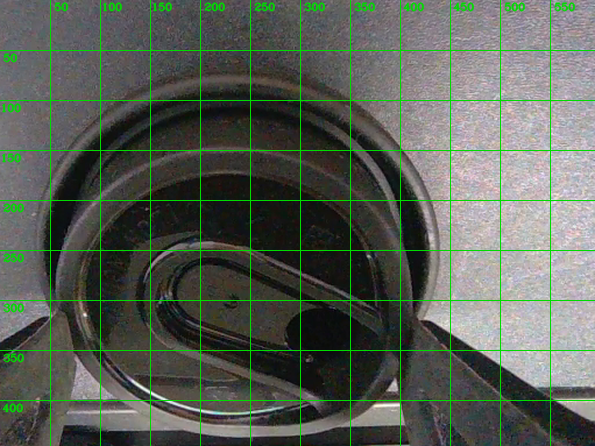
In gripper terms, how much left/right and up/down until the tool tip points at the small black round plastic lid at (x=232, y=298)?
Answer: I'd say 0.001m to the left and 0.009m up.
